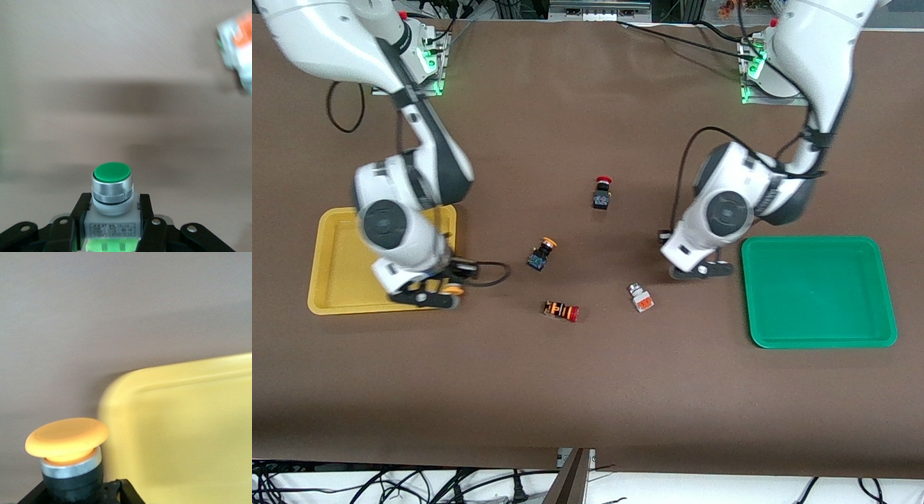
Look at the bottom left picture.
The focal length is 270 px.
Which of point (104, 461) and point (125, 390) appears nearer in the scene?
point (125, 390)

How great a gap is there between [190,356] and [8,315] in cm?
16.0

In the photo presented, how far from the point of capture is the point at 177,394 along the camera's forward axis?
24.1 centimetres

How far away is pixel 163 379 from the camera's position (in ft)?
0.684

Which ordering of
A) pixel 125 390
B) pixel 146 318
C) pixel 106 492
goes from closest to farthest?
1. pixel 106 492
2. pixel 125 390
3. pixel 146 318

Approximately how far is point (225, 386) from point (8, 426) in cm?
19.9

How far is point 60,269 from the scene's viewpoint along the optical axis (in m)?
0.221

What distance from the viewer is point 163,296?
0.231 m

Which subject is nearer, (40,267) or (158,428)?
(40,267)

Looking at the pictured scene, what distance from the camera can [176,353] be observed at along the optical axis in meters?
0.238

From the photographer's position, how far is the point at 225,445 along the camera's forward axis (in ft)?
0.829

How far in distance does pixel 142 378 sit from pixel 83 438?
3.93 inches

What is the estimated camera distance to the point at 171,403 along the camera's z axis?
9.52 inches

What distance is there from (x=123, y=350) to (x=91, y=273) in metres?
0.069

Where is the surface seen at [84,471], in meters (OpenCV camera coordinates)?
(-0.018, 0.041, 0.114)

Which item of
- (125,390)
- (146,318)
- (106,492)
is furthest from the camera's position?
(146,318)

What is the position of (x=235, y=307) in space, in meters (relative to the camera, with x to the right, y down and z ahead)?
(0.092, -0.059, 0.237)

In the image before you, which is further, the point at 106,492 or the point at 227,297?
the point at 227,297

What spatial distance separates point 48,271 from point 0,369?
3.63 inches

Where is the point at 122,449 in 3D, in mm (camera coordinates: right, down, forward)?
(-3, 58, 215)

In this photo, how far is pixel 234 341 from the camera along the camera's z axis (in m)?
0.241

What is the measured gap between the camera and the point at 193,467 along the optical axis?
0.831ft

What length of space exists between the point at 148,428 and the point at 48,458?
0.455 ft
